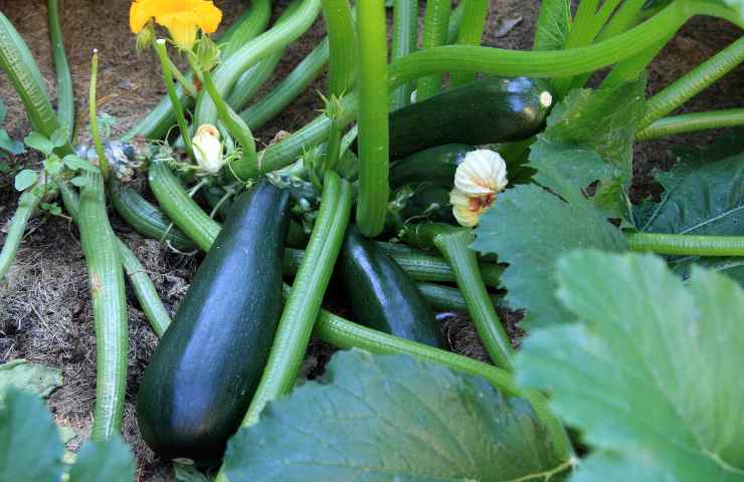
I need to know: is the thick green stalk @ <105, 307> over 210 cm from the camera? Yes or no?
no

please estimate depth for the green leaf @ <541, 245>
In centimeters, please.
Estimated at 87.7 cm.

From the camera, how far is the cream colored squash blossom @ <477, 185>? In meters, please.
I'd estimate 1.021 m.

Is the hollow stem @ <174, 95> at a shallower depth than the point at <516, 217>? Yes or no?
no

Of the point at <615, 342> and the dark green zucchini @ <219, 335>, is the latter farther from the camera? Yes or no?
yes

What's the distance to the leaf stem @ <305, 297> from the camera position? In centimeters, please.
Looks like 96.0 cm.

